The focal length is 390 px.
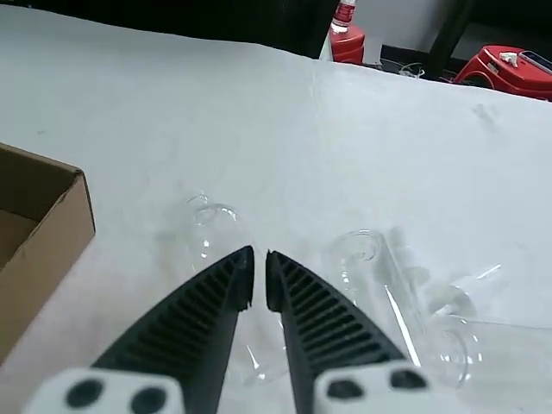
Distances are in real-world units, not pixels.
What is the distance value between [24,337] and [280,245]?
0.143 m

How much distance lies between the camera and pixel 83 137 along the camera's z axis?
0.284m

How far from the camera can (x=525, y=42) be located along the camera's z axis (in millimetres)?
1665

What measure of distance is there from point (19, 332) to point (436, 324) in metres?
0.222

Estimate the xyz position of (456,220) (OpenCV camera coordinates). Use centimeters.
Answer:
(13.2, 1.0, 30.0)

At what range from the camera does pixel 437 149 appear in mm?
361

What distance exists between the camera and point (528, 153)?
0.387m

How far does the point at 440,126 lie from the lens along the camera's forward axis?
0.390 m

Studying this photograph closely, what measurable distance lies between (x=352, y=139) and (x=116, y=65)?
22.3 centimetres

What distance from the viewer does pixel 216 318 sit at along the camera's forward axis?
101 mm

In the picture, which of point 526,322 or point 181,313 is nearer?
point 181,313

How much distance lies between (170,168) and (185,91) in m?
0.101

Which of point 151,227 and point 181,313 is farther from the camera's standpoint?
point 151,227

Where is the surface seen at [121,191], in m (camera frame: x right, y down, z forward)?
(-0.108, -0.011, 0.257)

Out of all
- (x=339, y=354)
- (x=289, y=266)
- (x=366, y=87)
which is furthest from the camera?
(x=366, y=87)

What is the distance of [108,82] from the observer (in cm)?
33.5

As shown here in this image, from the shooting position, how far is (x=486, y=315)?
245 millimetres

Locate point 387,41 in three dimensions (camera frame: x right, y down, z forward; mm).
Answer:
(445, -714, 1685)

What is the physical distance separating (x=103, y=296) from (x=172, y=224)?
0.059m

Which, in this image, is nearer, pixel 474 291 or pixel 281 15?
pixel 474 291

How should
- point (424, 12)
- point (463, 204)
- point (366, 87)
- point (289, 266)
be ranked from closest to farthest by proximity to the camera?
1. point (289, 266)
2. point (463, 204)
3. point (366, 87)
4. point (424, 12)

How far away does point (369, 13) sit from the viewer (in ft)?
5.272

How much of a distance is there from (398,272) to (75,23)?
387mm
